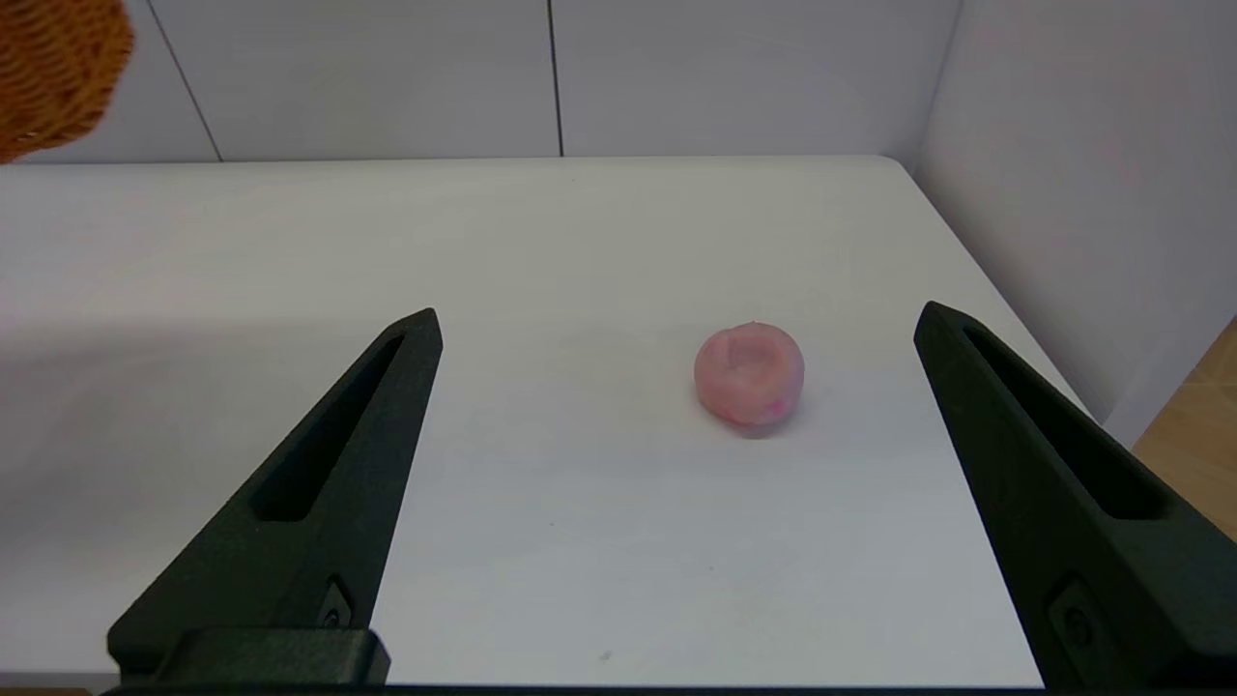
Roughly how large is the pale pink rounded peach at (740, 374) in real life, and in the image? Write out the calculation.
Real size ≈ 5.8 cm
Opposite edges: (694, 374), (803, 374)
Size in the image = 803 − 694 = 109 px
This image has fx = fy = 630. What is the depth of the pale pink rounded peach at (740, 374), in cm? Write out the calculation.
Distance from the camera = focal length × real size / size in the image = 630 × 5.8 / 109 = 33.5 cm
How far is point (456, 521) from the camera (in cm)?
30.0
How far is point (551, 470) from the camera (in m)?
0.32
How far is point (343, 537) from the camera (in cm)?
8.0
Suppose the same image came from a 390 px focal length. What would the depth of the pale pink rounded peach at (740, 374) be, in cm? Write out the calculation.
Distance from the camera = focal length × real size / size in the image = 390 × 5.8 / 109 = 20.8 cm
